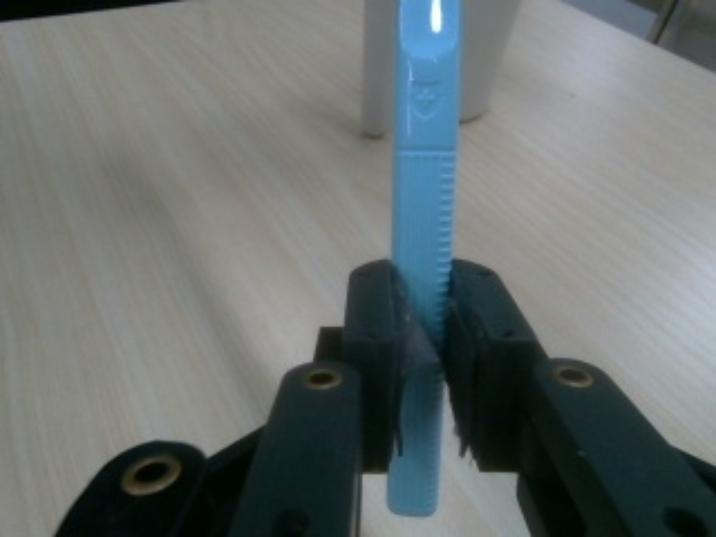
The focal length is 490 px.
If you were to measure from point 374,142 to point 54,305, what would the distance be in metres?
0.18

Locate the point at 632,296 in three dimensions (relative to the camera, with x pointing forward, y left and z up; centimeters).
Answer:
(22.0, -12.7, -1.3)

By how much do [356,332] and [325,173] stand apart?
0.674ft

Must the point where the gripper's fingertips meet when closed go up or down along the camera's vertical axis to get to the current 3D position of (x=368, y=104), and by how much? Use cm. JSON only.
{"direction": "up", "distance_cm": 10.0}

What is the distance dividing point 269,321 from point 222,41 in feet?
0.87

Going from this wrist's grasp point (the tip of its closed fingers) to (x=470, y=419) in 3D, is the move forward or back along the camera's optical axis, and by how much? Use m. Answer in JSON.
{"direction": "back", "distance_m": 0.038}

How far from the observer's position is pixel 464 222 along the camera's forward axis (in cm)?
24.7

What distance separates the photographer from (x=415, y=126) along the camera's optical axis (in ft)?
0.26

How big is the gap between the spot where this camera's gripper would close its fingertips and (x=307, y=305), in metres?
0.10

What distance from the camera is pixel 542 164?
0.941 feet

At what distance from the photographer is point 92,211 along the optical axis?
23.7 centimetres

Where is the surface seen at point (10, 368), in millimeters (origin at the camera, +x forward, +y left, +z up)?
(180, 126, -36)

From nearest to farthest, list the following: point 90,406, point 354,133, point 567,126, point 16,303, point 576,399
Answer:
point 576,399
point 90,406
point 16,303
point 354,133
point 567,126

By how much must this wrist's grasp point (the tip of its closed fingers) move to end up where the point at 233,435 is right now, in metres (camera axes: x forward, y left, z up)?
(0.055, 0.055, -0.050)

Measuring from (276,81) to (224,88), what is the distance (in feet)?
0.11

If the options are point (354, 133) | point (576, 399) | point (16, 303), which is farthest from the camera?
point (354, 133)

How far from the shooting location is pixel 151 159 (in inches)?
10.48

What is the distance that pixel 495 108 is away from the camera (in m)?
0.33

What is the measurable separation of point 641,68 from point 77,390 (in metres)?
0.45

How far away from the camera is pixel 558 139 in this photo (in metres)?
0.31

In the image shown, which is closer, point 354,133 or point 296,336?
point 296,336

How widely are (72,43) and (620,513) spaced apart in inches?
16.62

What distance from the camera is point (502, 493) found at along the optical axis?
15.8cm

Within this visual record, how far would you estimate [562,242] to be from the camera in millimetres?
241

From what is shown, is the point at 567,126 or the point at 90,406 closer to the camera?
the point at 90,406

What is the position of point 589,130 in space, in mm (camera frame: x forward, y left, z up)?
(317, -154, 92)

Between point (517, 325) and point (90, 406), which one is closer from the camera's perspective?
point (517, 325)
